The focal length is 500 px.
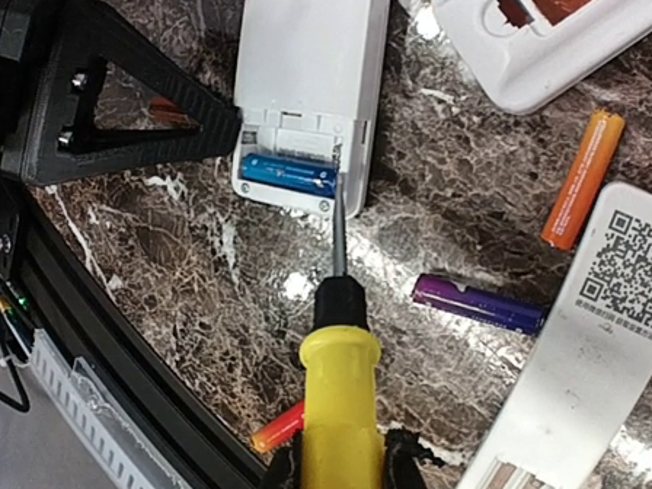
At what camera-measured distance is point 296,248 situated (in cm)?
19.4

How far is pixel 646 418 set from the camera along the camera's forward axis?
0.133 meters

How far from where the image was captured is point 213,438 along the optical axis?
0.773 ft

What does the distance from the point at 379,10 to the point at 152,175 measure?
0.139 metres

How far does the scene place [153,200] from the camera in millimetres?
236

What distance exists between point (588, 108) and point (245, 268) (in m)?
0.146

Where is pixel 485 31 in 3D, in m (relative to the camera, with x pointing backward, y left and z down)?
(-0.125, -0.044, -0.059)

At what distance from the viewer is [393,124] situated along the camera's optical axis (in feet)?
0.548

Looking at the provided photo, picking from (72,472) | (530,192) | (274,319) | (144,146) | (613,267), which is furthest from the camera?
(72,472)

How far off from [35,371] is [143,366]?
5.79 inches

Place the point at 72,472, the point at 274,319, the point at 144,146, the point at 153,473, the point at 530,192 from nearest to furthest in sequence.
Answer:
the point at 530,192 → the point at 144,146 → the point at 274,319 → the point at 153,473 → the point at 72,472

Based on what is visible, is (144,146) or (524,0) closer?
(524,0)

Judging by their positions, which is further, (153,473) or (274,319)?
(153,473)

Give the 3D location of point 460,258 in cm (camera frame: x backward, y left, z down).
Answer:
(-16.1, -4.4, 0.5)

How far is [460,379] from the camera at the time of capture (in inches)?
6.51

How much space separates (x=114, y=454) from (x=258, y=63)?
0.848 feet

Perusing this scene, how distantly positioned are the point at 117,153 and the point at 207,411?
0.135m

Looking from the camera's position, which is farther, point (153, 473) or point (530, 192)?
point (153, 473)

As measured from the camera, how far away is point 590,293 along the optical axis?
0.121 m

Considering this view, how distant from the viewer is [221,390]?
0.745 feet

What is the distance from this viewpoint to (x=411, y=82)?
0.530 feet

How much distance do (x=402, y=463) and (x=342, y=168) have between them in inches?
4.11

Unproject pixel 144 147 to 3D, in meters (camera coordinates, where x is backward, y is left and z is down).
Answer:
(-0.168, 0.065, -0.034)
